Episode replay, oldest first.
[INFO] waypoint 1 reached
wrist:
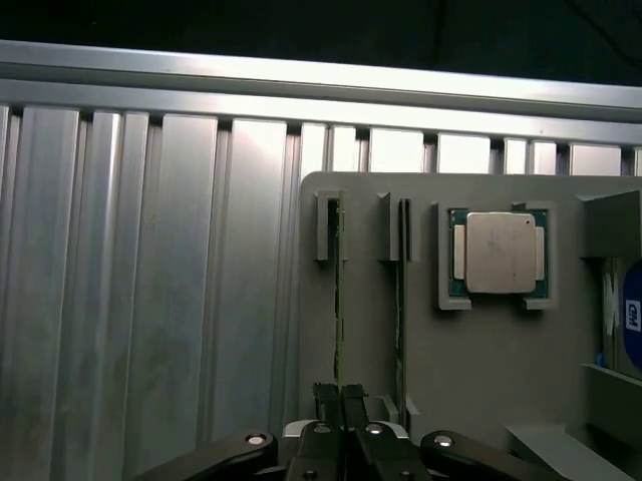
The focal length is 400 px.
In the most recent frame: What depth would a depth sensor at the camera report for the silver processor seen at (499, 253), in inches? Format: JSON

{"answer_in": 8.1}

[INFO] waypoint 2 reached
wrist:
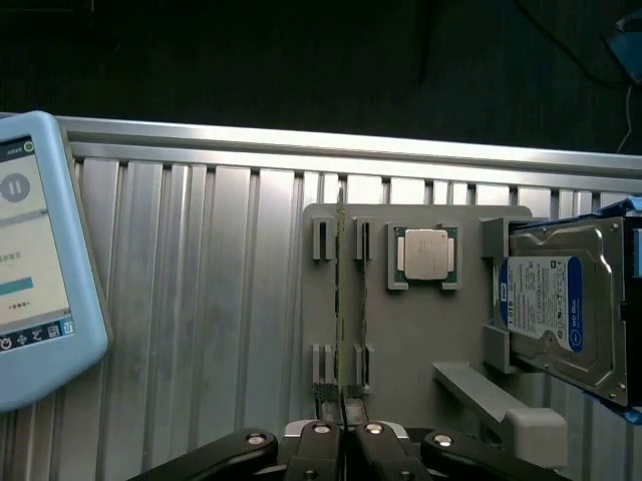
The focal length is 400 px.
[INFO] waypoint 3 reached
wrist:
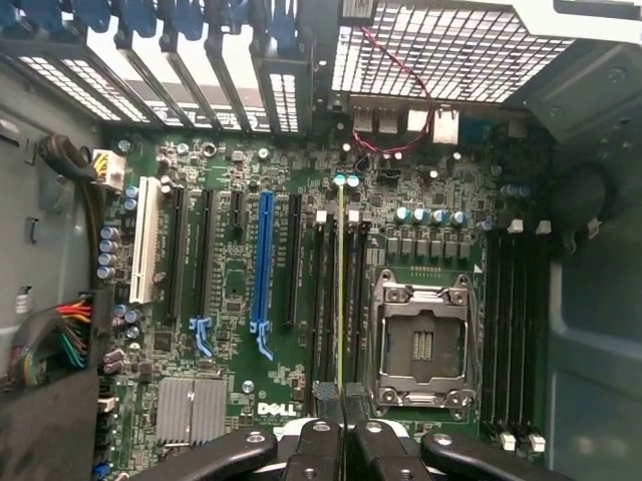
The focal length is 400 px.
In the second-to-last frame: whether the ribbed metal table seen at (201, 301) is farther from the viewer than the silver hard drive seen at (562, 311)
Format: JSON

{"answer": true}

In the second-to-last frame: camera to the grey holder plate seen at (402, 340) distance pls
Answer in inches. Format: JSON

{"answer_in": 13.7}

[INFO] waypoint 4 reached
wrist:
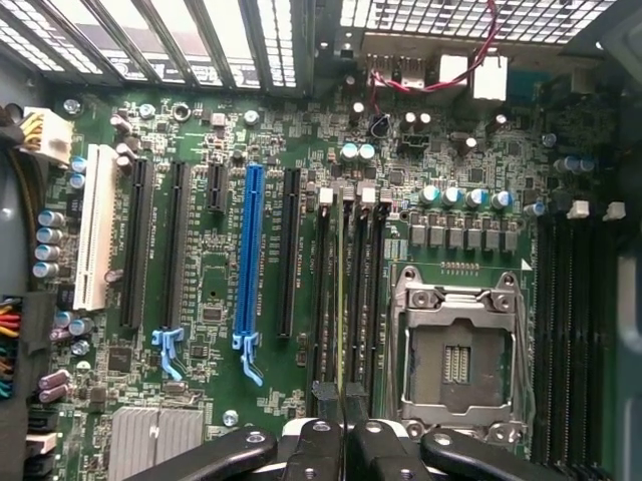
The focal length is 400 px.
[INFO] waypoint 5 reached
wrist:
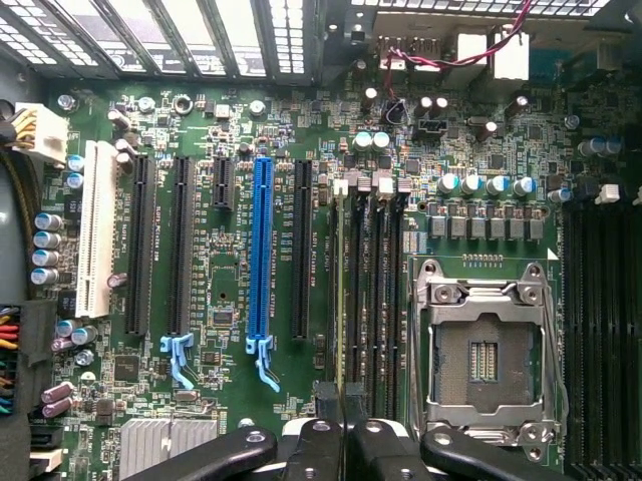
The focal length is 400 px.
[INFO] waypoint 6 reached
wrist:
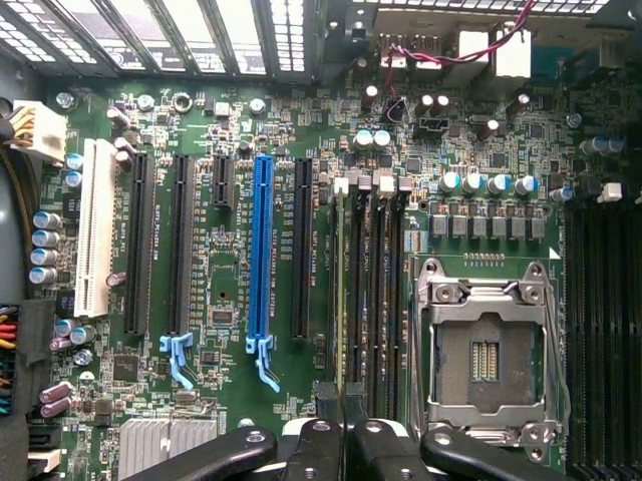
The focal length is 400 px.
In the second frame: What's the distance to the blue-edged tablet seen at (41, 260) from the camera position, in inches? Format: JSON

{"answer_in": 12.3}

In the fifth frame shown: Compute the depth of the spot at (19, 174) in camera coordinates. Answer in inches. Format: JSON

{"answer_in": 7.6}

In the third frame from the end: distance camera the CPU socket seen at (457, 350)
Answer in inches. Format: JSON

{"answer_in": 8.5}

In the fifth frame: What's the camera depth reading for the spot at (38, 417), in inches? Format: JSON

{"answer_in": 7.7}

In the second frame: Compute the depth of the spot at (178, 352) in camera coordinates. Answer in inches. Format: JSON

{"answer_in": 13.7}

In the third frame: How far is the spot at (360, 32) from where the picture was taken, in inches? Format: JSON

{"answer_in": 7.2}

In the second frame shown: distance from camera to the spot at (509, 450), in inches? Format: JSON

{"answer_in": 8.6}

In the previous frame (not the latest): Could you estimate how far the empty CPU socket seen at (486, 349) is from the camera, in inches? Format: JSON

{"answer_in": 8.1}

